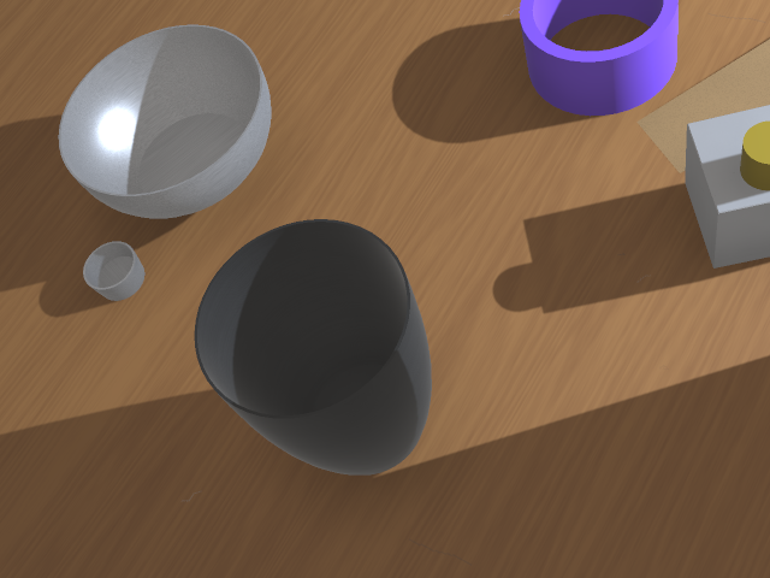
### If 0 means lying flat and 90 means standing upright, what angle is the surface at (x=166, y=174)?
about 0°

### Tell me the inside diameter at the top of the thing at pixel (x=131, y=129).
about 13.2 centimetres

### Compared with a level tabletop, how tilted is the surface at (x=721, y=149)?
about 0°

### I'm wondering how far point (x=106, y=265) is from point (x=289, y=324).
about 17.7 centimetres

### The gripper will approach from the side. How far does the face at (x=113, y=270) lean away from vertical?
about 90°

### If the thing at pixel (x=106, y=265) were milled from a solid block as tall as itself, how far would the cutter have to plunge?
about 1.4 centimetres

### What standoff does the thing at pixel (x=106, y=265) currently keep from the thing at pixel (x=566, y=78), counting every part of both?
about 27.1 centimetres

